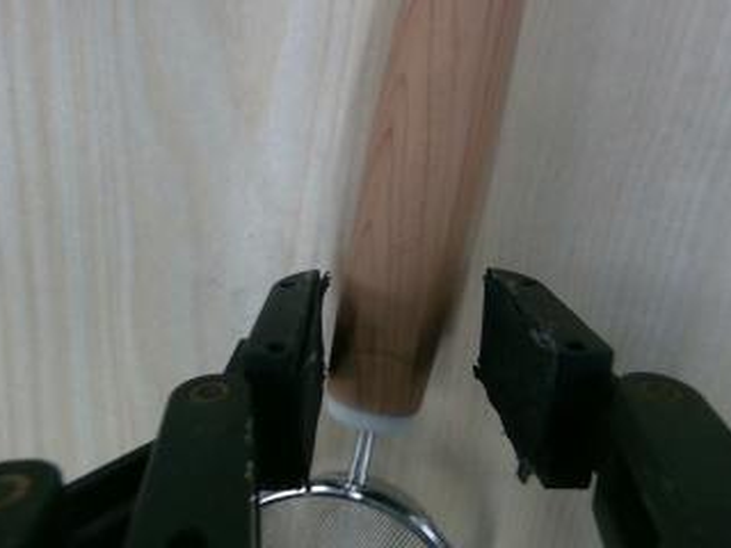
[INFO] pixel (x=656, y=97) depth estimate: 11 cm
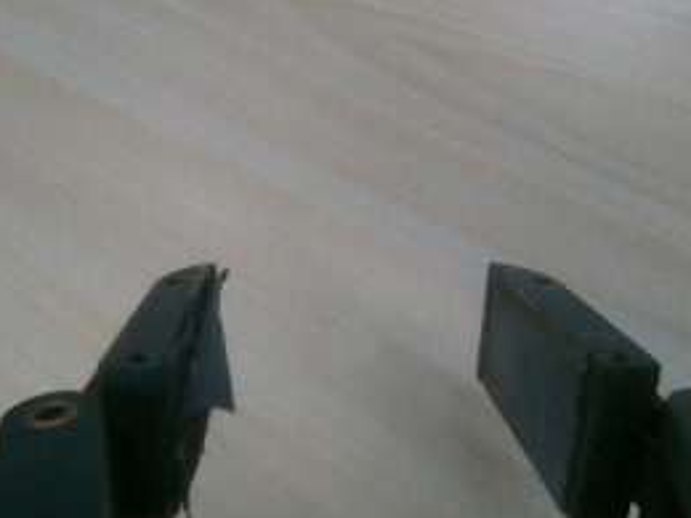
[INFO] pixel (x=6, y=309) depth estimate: 16 cm
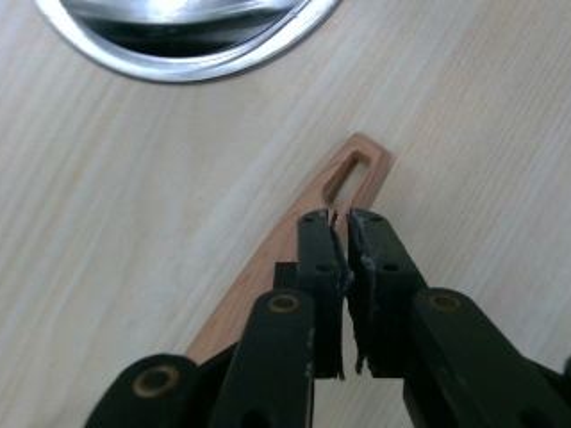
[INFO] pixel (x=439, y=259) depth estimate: 14 cm
